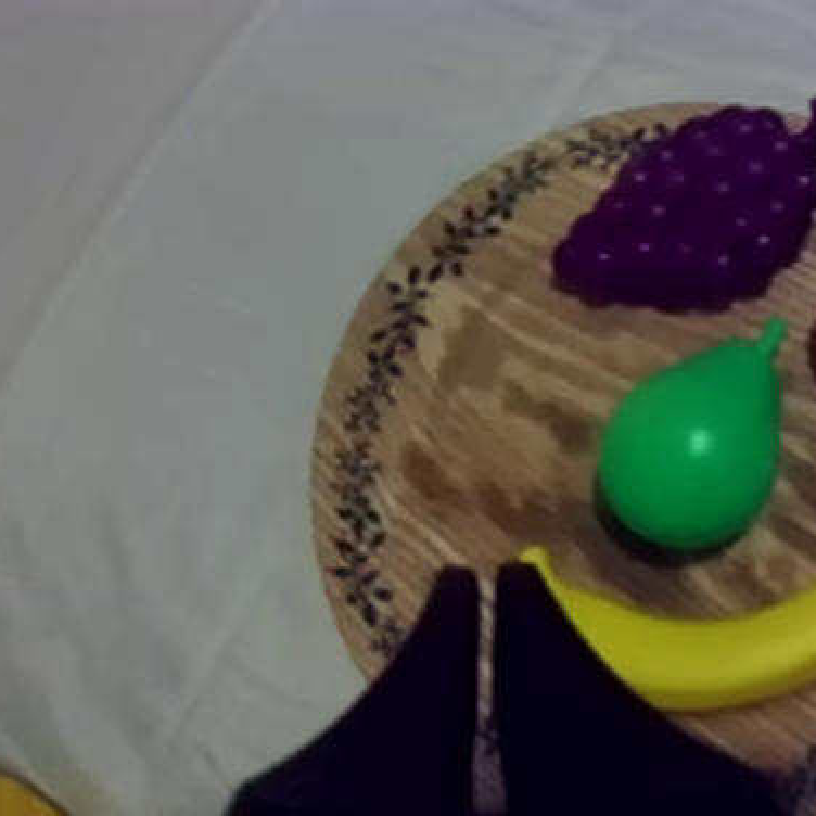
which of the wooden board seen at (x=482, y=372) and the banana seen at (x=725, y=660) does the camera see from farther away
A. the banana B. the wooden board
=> B
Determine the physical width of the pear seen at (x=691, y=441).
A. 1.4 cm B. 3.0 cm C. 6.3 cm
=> C
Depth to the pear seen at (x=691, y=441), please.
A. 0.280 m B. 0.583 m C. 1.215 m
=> A
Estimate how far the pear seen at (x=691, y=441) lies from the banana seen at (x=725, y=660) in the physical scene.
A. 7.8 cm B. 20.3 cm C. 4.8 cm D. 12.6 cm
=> A
